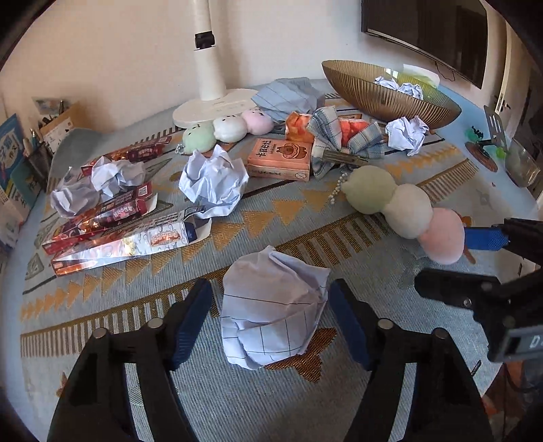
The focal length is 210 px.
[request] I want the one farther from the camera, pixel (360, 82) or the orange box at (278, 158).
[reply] pixel (360, 82)
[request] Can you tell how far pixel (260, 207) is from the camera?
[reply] 0.168 m
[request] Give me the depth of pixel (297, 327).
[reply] 0.089 m
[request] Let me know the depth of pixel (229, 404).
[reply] 0.083 m
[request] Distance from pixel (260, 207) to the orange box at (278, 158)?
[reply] 0.047 m
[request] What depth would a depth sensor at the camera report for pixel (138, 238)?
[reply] 0.134 m
